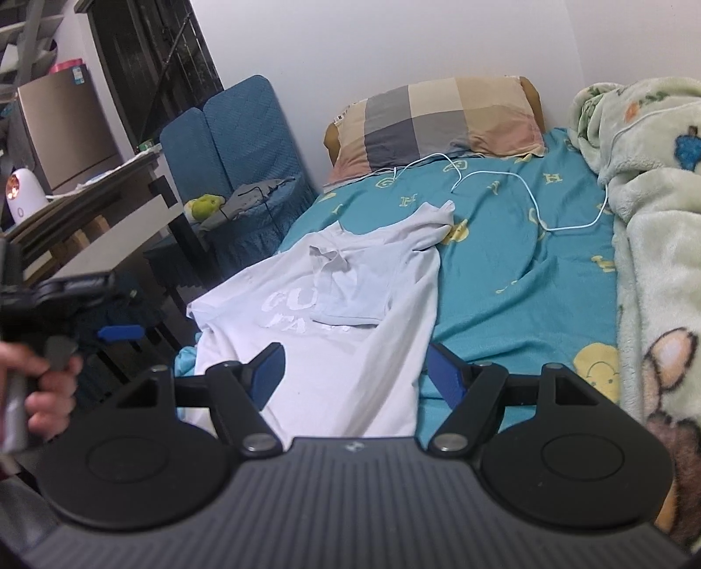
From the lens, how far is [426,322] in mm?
367

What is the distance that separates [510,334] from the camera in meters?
0.33

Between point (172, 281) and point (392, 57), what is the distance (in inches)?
54.01

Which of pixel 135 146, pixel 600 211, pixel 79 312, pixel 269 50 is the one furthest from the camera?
pixel 135 146

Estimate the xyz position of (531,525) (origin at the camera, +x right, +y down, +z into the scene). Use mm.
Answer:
(28, 40, 34)

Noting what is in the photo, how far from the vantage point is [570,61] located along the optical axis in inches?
34.87

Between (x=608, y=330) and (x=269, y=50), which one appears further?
(x=269, y=50)

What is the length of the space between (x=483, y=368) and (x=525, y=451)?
42mm

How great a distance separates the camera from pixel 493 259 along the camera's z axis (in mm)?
458

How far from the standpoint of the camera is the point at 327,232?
69.9 cm

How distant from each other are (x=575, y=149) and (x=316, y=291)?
2.500 ft

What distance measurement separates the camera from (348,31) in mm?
1053

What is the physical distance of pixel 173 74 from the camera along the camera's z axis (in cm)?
136.7

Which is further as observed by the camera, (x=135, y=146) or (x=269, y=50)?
(x=135, y=146)

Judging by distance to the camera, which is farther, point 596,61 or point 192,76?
point 192,76

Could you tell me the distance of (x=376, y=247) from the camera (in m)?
0.50

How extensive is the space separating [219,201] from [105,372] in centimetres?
87.3

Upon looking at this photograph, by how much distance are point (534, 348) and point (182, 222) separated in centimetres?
95.0

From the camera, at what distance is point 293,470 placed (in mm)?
49

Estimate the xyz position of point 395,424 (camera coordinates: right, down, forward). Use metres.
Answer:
(0.034, 0.133, 0.261)

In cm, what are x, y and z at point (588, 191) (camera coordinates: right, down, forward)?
(46.6, -16.2, 51.8)

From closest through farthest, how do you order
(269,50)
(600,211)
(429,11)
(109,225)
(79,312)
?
(79,312) < (600,211) < (109,225) < (429,11) < (269,50)

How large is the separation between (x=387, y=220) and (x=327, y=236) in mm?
130
